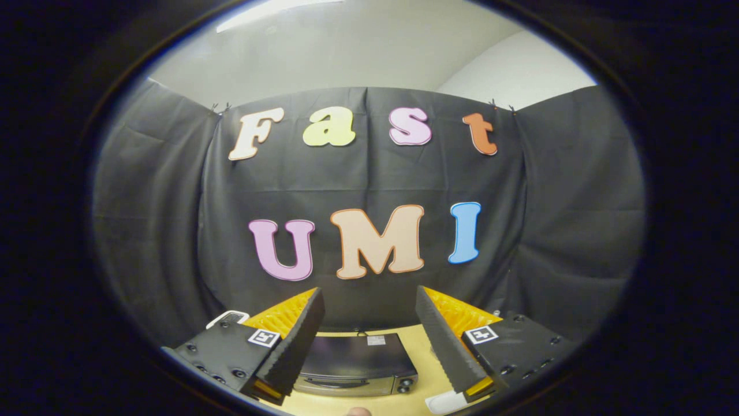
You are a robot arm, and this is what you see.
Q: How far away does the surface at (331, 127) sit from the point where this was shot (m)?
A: 0.760 m.
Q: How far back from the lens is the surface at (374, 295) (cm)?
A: 72.8 cm.
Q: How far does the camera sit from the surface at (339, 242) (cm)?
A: 72.4 cm.
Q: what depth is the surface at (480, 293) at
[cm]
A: 80.1 cm.
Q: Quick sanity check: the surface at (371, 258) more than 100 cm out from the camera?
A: No.
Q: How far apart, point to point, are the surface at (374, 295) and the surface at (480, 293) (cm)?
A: 56.7 cm.
